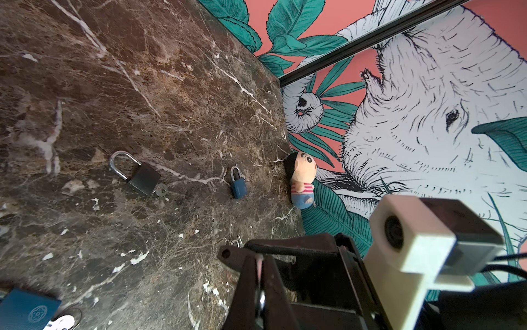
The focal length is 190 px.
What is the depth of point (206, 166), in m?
0.340
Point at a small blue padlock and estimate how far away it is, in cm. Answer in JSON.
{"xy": [238, 186], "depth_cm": 38.4}
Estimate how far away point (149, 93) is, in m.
0.275
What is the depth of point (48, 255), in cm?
16.4
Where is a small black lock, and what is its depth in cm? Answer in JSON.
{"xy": [143, 181], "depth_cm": 23.2}
